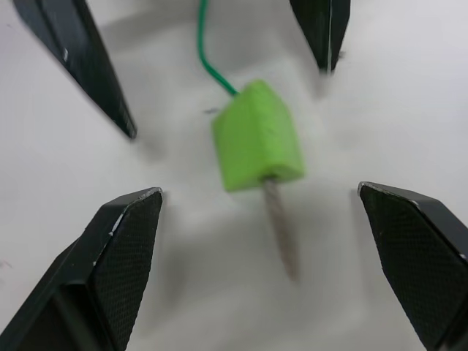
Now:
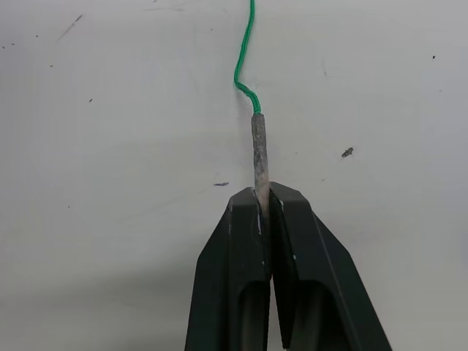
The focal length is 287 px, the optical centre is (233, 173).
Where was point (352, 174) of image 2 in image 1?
[345, 85]
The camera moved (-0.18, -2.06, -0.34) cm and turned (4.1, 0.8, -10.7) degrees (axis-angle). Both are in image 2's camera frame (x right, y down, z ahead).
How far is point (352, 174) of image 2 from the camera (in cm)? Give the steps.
In image 1: (345, 85)
Lens distortion: small
With the camera's turn undone = (345, 85) rotated by (-4.1, -0.8, 10.7) degrees = (351, 129)
Shift in y = 129 - 174 = -45 px
Pixels from centre = 129 - 173 = -44 px
Depth = (focal length * move down - pixels from centre * move ahead) / shift = (287 * (-2.06) - (-44) * (-0.34)) / (-45) = (-591.22 - 14.96) / (-45) = -606.18 / (-45) = 13.5 cm
